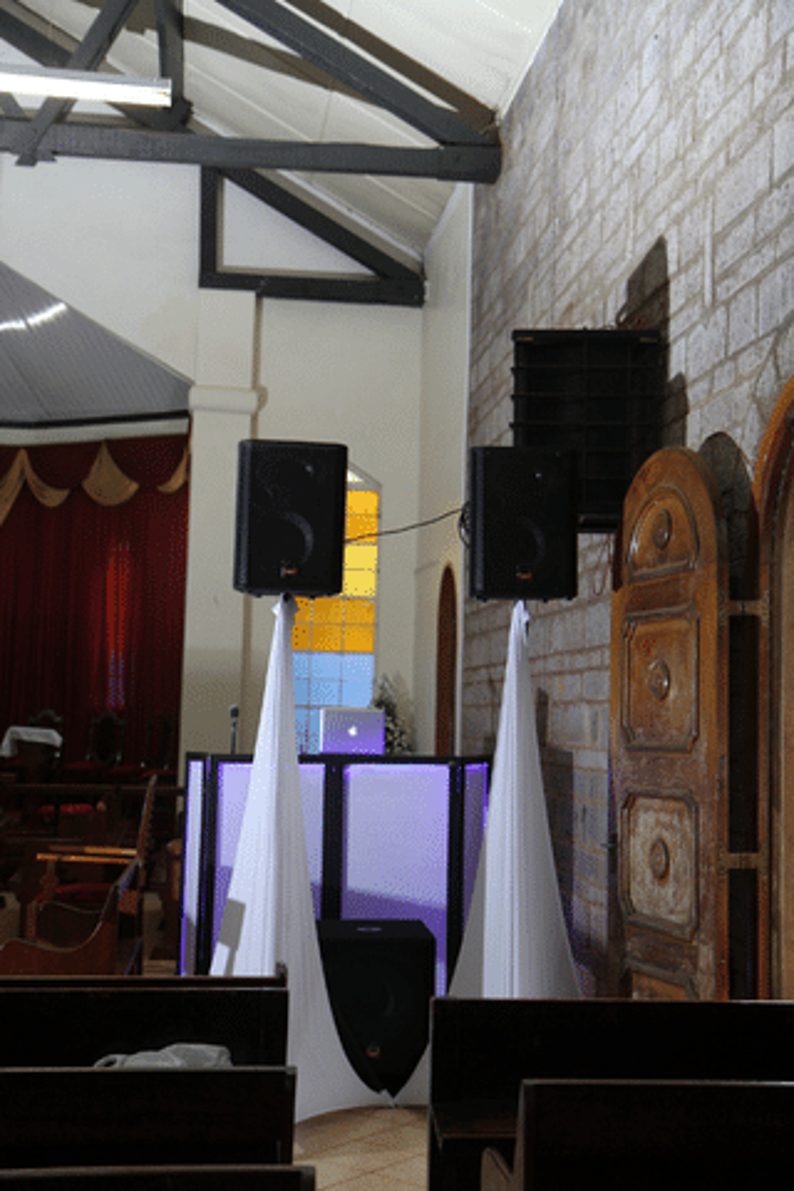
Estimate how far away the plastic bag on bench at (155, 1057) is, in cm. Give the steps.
Edges: (94, 1062), (232, 1062)
Real size ~ 25.0 cm
Apparent size = 232 - 94 = 138 px
Focal length ~ 1230 px
Distance from the camera = focal length * real size / apparent size = 1230 * 25.0 / 138 = 222.8 cm
